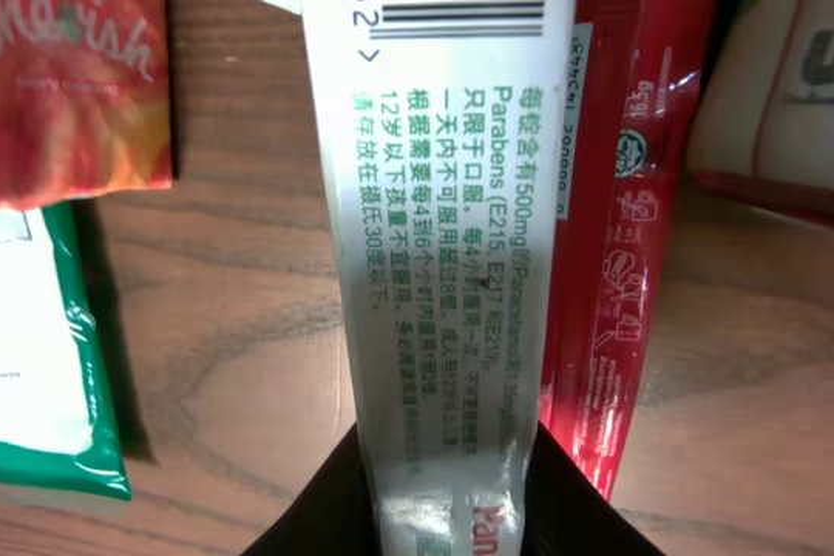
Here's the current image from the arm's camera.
> Should you shift left or right to be lined up with the green pack at x=30, y=411?
left
> What is the remaining forward travel for the fingers to reach the green pack at x=30, y=411?
42 mm
